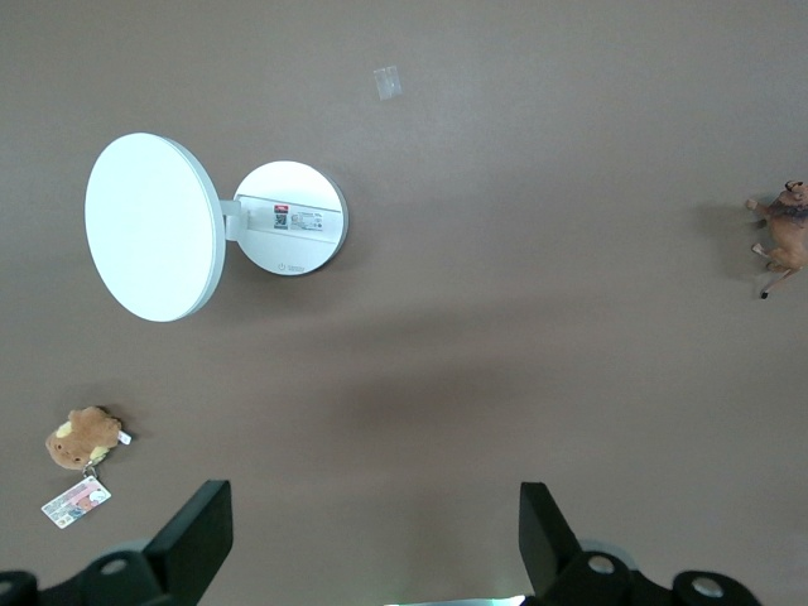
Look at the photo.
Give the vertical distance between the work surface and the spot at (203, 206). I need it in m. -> roughly 0.26 metres
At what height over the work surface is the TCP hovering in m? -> roughly 0.40 metres
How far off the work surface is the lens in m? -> roughly 0.55 metres
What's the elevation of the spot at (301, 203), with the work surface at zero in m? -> roughly 0.03 metres
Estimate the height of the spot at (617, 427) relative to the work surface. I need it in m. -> roughly 0.00 metres
